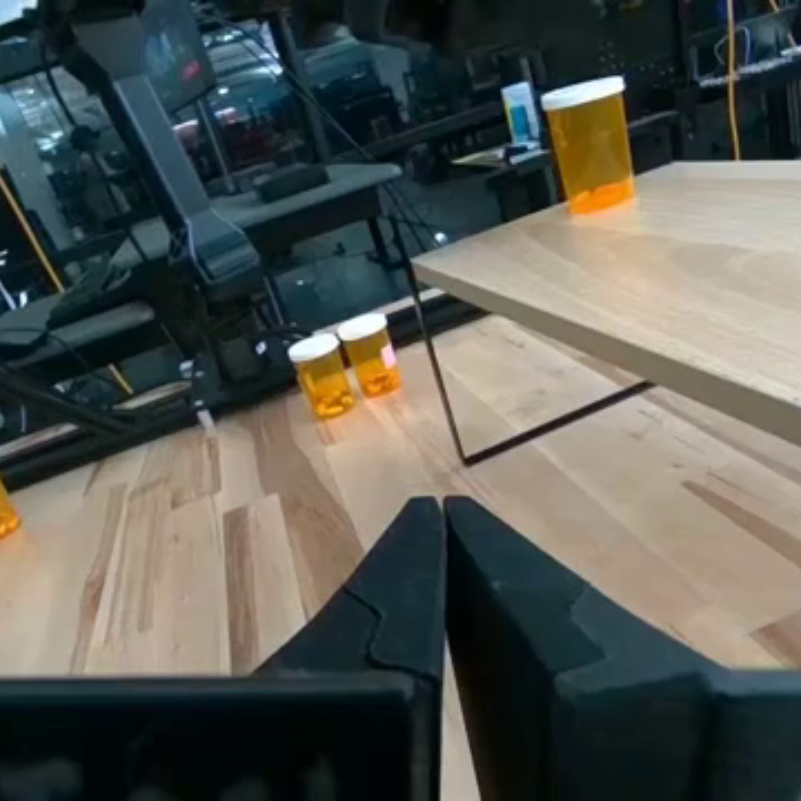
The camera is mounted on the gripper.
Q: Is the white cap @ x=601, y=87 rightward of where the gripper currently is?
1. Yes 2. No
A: 1.
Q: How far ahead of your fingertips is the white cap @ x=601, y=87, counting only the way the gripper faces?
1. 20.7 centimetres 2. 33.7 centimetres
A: 2.
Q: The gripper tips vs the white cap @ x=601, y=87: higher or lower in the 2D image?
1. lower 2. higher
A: 1.
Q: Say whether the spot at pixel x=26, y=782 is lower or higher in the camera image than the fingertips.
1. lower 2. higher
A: 1.
